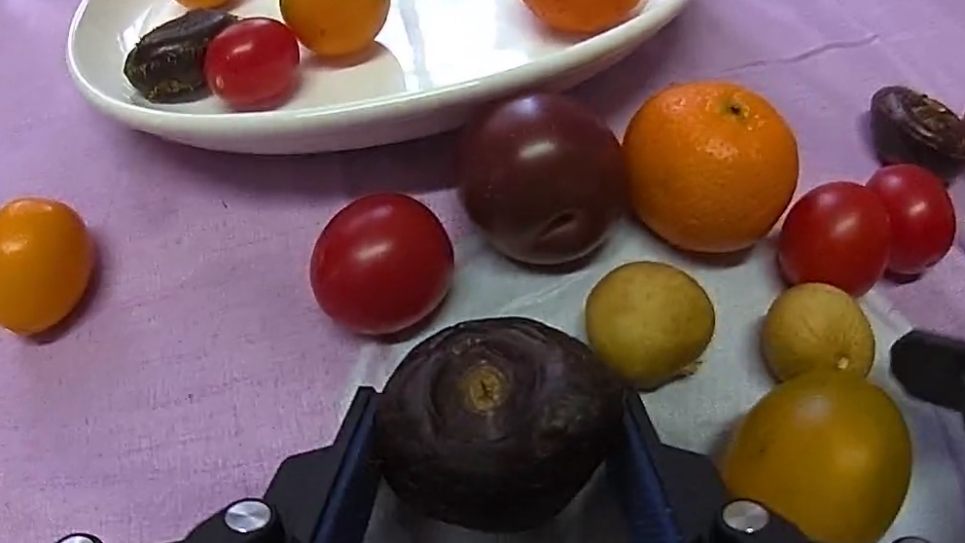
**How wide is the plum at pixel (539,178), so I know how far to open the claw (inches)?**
1.5 inches

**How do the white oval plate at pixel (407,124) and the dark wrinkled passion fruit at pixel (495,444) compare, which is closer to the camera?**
The dark wrinkled passion fruit

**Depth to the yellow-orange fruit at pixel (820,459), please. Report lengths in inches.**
3.4 inches

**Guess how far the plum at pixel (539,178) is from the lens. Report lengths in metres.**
0.128 metres

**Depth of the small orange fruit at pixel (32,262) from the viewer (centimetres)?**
12.3 centimetres

